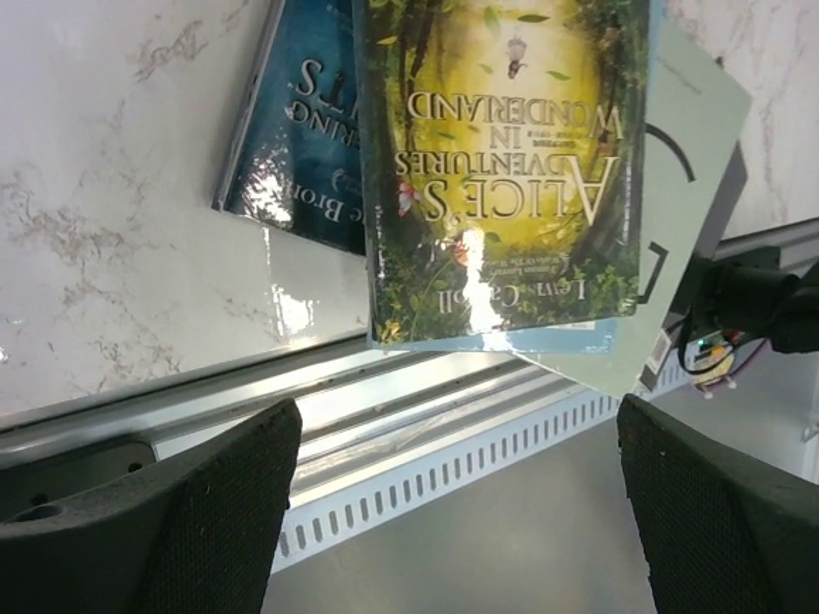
Check the distance from my fingertips to the dark blue book at x=290, y=180. Answer: 17.7 centimetres
